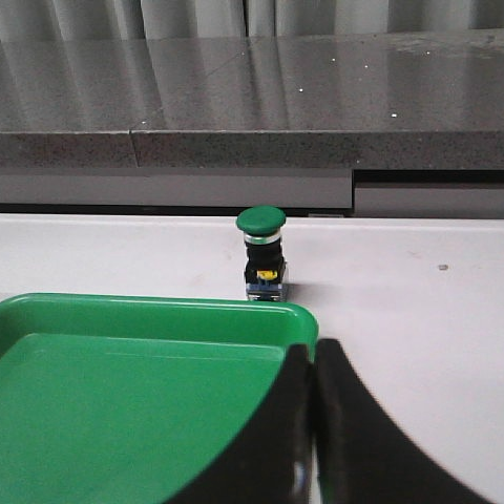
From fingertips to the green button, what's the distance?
Around 28.1 centimeters.
